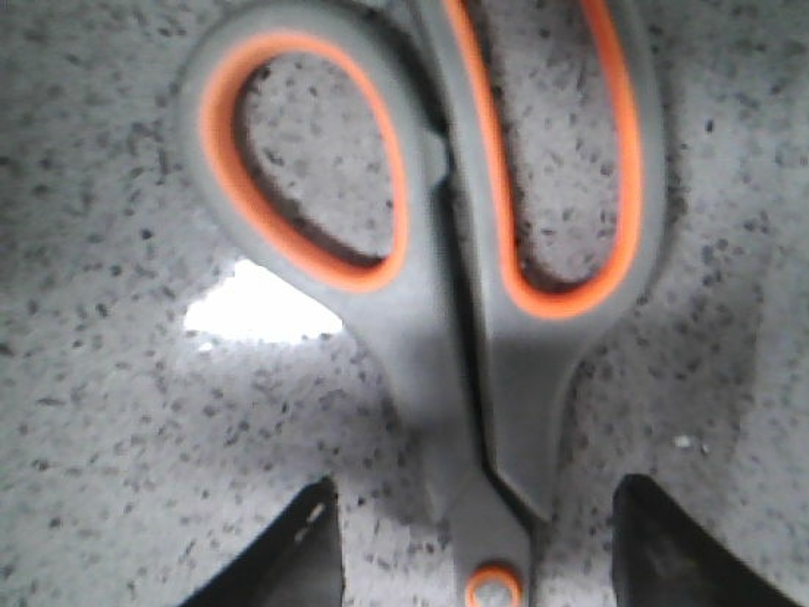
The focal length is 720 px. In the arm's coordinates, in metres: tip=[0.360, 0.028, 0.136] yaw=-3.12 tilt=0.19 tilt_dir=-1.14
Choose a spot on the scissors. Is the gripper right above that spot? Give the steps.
Scissors: at (477, 349)
Spot straight below the gripper: (485, 491)
Gap right in the image ≈ 0.000 m
Gap up in the image ≈ 0.027 m
Image right, in the arm's axes = (cos(yaw), sin(yaw)) = (cos(-3.12), sin(-3.12)) = (-1.000, -0.022)
Image up, in the arm's axes = (-sin(yaw), cos(yaw)) = (0.022, -1.000)
Move = gap right × image right + gap up × image up = 0.000 × (-1.000, -0.022) + 0.027 × (0.022, -1.000) = (0.001, -0.027) m
New position = tip + move = (0.360, 0.028) + (0.001, -0.027) = (0.361, 0.001) m
Length of the move = √(0.001² + (-0.027)²) = 0.027 m
Lined up (within 0.02 m)? 0.027 ≥ 0.02, so no
